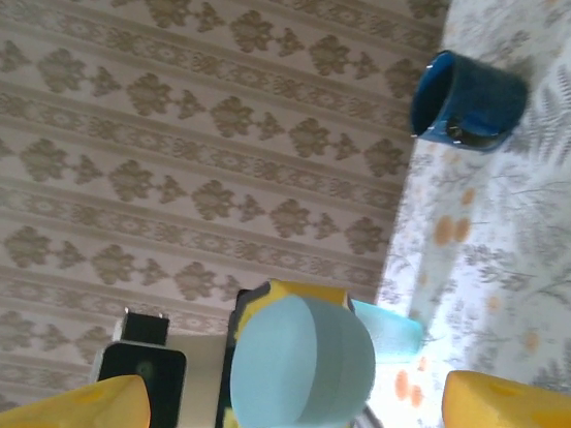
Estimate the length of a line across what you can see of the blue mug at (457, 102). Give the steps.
Actual size: about 11.3 cm
Opposite edges: (418, 88), (517, 123)
Size in pixels = sqrt((517 - 418)^2 + (123 - 88)^2) = 105 px
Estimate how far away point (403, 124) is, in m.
0.712
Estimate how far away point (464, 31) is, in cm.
55.6
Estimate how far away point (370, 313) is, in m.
0.483
